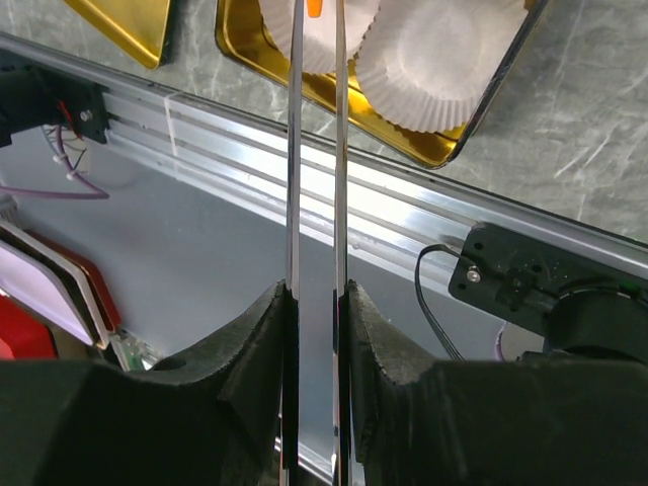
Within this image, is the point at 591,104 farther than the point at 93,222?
No

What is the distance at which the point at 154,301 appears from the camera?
63.1 centimetres

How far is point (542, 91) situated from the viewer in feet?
0.735

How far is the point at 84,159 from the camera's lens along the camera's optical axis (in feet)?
1.710

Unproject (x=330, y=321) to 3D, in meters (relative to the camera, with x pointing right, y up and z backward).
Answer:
(-0.001, -0.086, -0.428)

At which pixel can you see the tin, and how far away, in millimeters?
(271,63), 263 millimeters

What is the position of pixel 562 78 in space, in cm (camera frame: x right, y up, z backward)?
(12.7, 8.9, -21.6)

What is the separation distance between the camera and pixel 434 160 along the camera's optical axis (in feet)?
0.743

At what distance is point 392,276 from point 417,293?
26 mm

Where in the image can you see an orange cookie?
(315, 7)

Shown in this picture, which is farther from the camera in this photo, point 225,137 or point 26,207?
point 26,207

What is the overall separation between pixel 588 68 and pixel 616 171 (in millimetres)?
61

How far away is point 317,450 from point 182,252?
14.34 inches

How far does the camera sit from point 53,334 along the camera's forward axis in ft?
2.874

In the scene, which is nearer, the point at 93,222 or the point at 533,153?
the point at 533,153

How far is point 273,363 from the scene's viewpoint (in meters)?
0.109

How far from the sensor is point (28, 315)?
0.885 meters

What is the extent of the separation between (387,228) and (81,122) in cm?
38.5

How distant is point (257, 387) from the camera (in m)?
0.089
